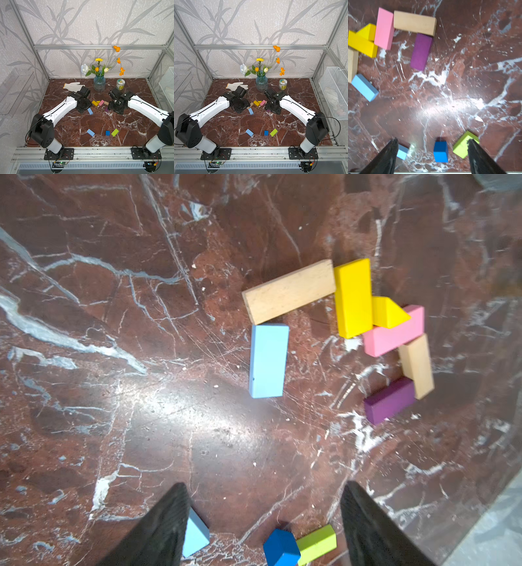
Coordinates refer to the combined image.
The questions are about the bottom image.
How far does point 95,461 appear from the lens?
191 mm

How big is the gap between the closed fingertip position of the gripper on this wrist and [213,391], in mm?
118

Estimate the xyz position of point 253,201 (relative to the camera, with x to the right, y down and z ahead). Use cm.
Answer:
(-0.5, -11.5, 16.0)

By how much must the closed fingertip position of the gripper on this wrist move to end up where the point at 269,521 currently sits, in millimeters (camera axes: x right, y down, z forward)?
(10, 129, 184)

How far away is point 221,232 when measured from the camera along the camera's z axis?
160 mm

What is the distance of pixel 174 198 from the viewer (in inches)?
5.77

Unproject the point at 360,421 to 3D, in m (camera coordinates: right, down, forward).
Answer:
(0.122, 0.060, 0.266)

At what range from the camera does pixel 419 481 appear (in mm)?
351

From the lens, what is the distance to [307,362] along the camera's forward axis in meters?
0.218

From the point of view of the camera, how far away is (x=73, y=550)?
8.39 inches

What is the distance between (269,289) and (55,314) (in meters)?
0.147

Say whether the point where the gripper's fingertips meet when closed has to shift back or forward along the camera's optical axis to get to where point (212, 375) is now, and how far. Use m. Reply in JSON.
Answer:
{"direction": "forward", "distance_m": 0.099}

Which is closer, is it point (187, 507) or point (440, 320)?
point (187, 507)

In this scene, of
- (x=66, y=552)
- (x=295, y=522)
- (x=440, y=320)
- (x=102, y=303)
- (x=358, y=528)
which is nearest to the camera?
(x=358, y=528)

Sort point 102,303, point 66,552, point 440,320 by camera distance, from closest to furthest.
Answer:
point 102,303
point 66,552
point 440,320

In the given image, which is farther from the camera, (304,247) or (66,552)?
(66,552)

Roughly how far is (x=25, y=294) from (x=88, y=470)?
0.443ft

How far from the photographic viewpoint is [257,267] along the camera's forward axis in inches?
6.91

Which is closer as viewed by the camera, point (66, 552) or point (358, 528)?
point (358, 528)

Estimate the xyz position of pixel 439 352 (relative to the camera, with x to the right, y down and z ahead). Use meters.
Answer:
(0.222, -0.020, 0.267)

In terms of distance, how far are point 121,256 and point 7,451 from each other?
0.532 feet

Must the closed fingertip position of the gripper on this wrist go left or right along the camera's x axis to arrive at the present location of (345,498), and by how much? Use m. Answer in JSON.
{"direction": "right", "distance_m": 0.033}

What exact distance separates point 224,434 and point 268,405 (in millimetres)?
51

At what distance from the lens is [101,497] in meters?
0.203

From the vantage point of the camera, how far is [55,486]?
0.188 metres

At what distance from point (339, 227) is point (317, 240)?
0.022 m

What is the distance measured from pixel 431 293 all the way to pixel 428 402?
0.139 metres
